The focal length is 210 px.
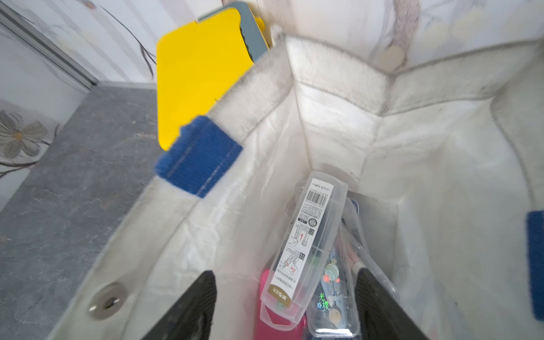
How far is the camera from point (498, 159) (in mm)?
97

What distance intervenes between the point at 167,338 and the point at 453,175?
0.161 metres

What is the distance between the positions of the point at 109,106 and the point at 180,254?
2.060 feet

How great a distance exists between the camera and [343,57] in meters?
0.106

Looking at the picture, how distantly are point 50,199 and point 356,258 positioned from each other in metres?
0.650

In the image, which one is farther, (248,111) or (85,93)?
(85,93)

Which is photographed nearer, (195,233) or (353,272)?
(195,233)

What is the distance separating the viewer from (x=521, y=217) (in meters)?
0.085

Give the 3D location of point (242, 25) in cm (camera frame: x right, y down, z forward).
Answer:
(-4.2, -19.5, 30.2)

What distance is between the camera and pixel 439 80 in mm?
99

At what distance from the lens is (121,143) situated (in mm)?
516

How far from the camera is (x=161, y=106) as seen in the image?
274mm

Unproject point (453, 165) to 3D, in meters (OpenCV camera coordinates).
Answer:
(0.112, -0.003, 0.126)

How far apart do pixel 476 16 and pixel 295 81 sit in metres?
0.283

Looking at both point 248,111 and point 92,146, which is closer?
point 248,111

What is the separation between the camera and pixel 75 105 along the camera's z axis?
25.45 inches

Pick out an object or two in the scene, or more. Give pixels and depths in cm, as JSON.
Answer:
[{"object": "pink case", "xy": [278, 339], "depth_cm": 20.0}]

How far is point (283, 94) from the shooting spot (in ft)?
0.462
